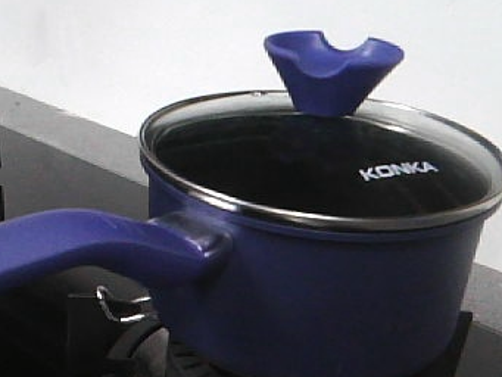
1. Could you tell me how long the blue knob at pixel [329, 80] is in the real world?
1.9 in
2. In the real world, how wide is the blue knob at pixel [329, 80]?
1.3 in
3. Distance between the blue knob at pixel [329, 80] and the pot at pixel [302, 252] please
3.4 in
